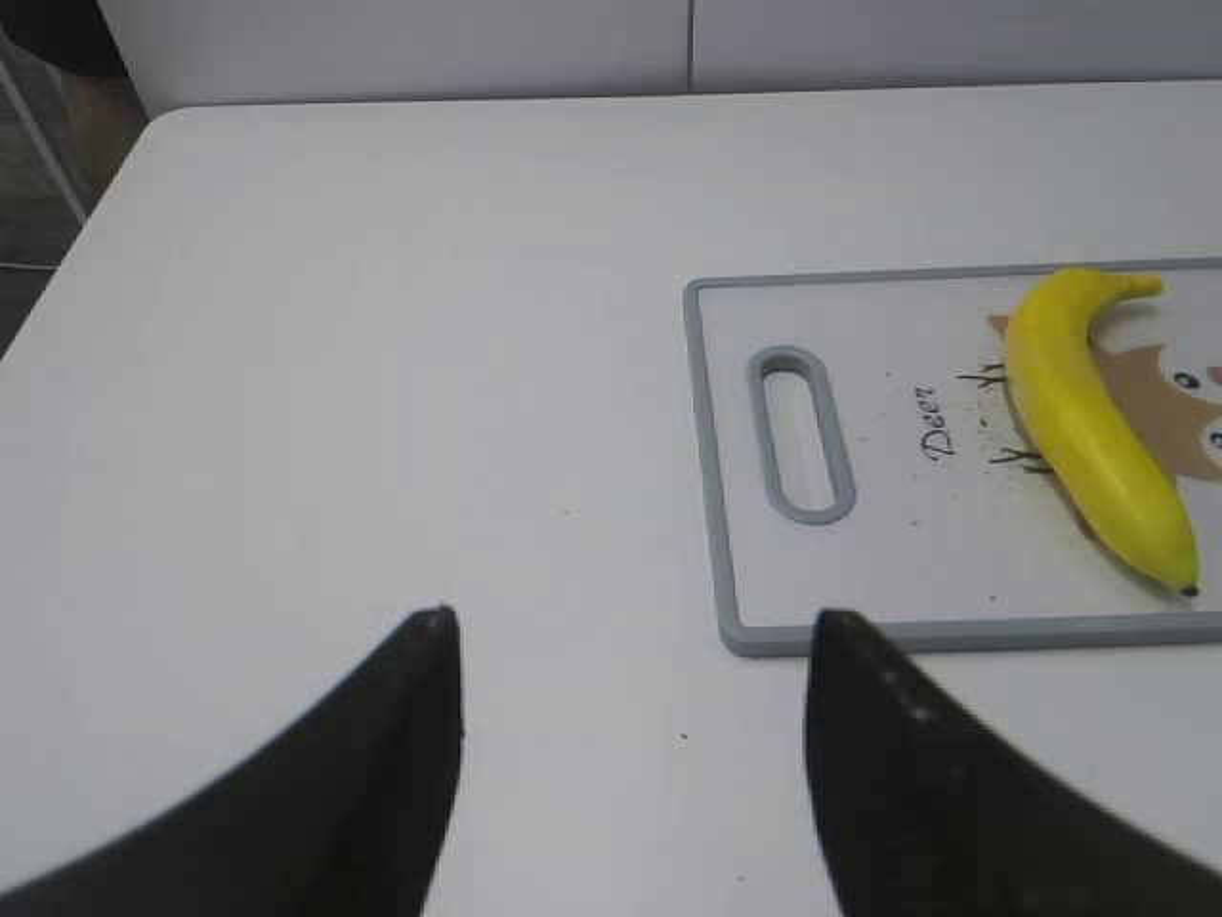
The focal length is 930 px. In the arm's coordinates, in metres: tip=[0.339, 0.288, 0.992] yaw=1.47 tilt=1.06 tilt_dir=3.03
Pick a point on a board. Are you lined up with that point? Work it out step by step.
Board: at (862, 574)
Spot straight below the gripper: below the image
Gap right in the image ≈ 0.106 m
Gap up in the image ≈ 0.161 m
Image right, in the arm's axes = (cos(yaw), sin(yaw)) = (cos(1.47), sin(1.47)) = (0.101, 0.995)
Image up, in the arm's axes = (-sin(yaw), cos(yaw)) = (-0.995, 0.101)
Move = gap right · image right + gap up · image up = 0.106 · (0.101, 0.995) + 0.161 · (-0.995, 0.101) = (-0.149, 0.122) m
New position = tip + move = (0.339, 0.288) + (-0.149, 0.122) = (0.190, 0.410) m
Length of the move = √((-0.149)² + 0.122²) = 0.193 m
Lined up (within 0.02 m)? 0.193 ≥ 0.02, so no
